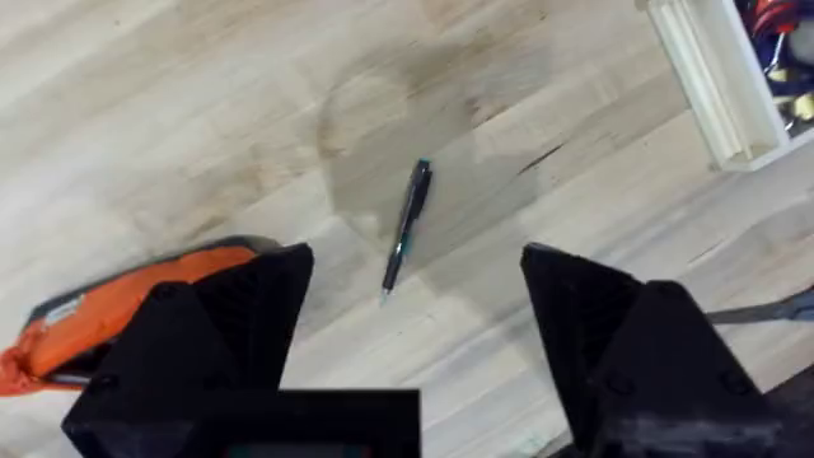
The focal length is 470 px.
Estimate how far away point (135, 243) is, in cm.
42.9
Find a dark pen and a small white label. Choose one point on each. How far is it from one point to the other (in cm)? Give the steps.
Dark pen: at (422, 173), depth ≈ 43.3 cm
Small white label: at (66, 309), depth ≈ 38.8 cm
Gap across the image ≈ 32.1 cm
Depth gap = 43.3 - 38.8 = 4.5 cm
Distance = √(gap across the image² + depth gap²) = √(32.1² + 4.5²) = 32.4 cm
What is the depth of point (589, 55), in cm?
44.0
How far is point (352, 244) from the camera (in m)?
0.446
